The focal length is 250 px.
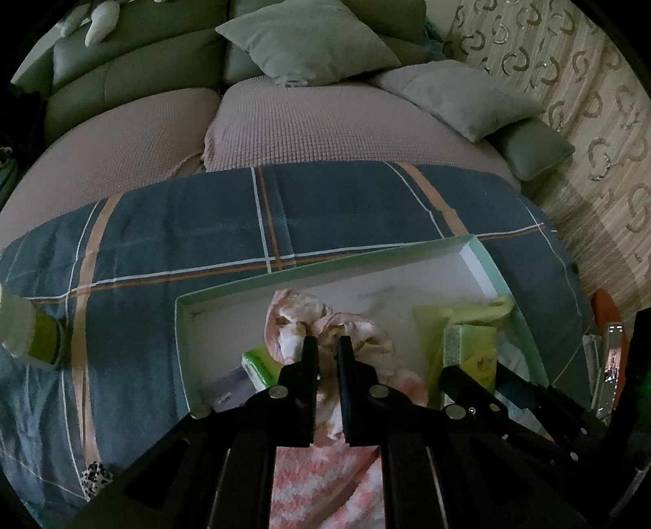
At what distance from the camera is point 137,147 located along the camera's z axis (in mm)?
307

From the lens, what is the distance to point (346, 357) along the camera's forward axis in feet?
0.335

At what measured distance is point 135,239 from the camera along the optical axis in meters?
0.201

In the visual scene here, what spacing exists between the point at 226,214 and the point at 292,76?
0.477m

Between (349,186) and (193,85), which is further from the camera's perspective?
(193,85)

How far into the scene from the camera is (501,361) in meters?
0.165

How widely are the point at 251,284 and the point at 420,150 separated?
393mm

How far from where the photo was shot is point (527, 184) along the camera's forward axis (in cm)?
52.8

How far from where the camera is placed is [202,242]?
0.213 metres

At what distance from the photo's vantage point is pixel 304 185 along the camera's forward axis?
0.275 metres

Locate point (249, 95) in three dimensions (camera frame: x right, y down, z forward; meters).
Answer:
(-0.179, -0.439, 0.456)

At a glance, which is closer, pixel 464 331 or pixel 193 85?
pixel 464 331

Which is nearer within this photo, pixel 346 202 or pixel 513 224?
pixel 346 202

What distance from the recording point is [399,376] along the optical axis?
135 millimetres

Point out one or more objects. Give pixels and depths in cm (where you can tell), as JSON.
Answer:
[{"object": "blanket", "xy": [184, 241], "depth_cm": 21.0}, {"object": "green tissue pack", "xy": [470, 346], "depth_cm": 14.4}, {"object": "shallow mint-green box", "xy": [367, 255], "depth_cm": 19.9}, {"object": "patterned curtain", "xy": [590, 102]}, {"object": "white-capped green bottle", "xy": [29, 330]}, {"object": "crumpled pink patterned cloth", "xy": [302, 314], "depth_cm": 13.0}]

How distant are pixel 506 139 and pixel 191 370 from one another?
2.674 feet

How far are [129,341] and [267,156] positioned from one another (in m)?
0.298

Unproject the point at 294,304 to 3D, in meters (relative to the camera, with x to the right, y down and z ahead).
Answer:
(-0.016, 0.013, 0.134)
